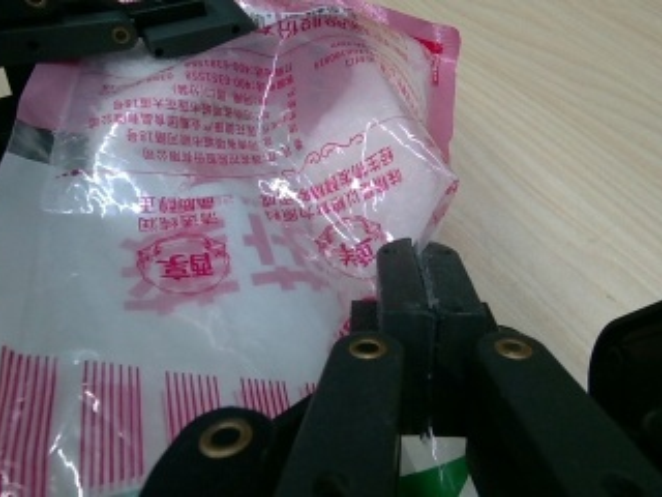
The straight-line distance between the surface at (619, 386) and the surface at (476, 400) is 84 millimetres.
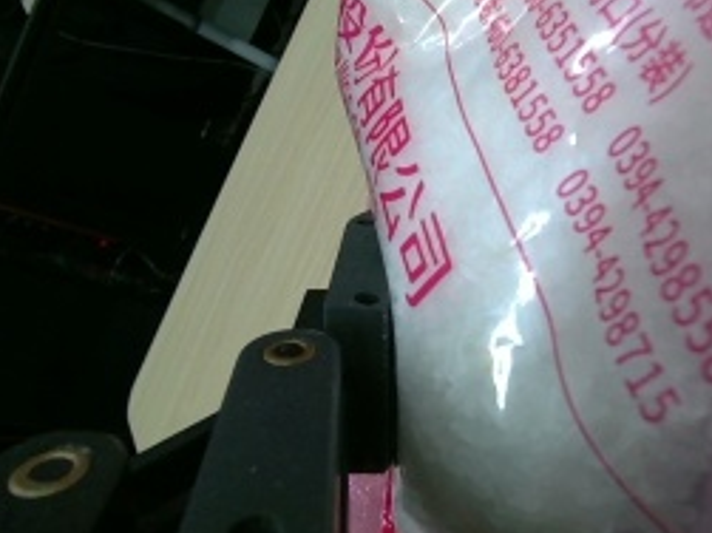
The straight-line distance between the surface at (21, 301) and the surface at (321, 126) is 1216 millimetres.
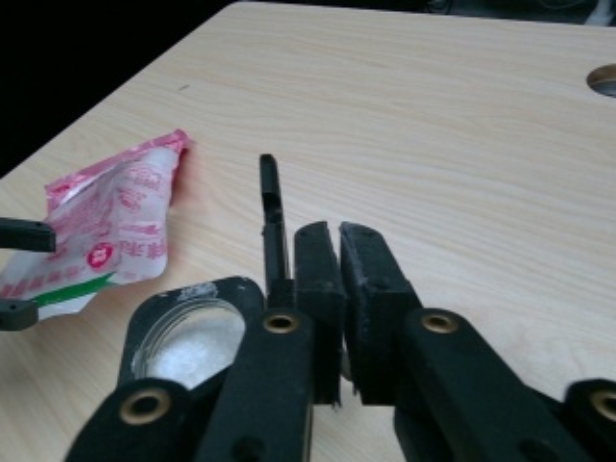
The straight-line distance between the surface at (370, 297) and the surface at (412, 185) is 276 millimetres.
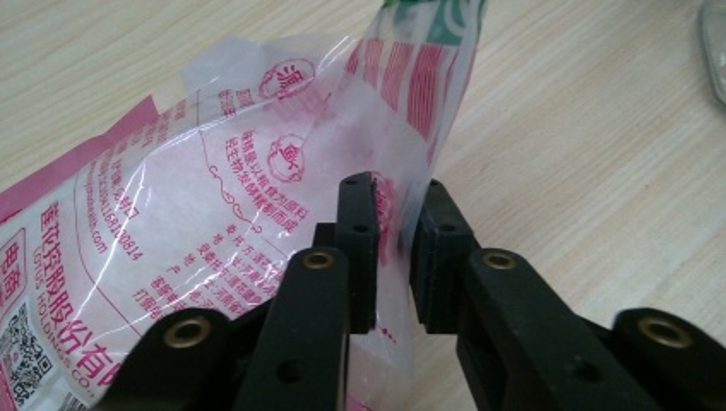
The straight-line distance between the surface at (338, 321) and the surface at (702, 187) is 165 millimetres.
